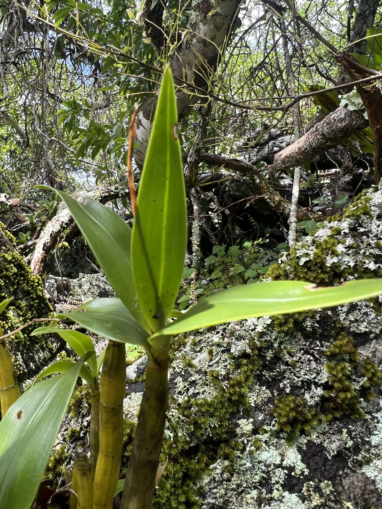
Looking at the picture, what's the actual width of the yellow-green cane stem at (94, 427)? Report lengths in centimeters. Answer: 0.6 centimeters
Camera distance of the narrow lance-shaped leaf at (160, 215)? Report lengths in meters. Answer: 0.186 meters
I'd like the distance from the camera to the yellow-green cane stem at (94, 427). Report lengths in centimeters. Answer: 26.0 centimeters
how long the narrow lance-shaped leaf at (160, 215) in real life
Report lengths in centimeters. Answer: 14.1 centimeters
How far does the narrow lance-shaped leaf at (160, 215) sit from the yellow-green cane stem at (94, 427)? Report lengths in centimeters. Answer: 17.8 centimeters
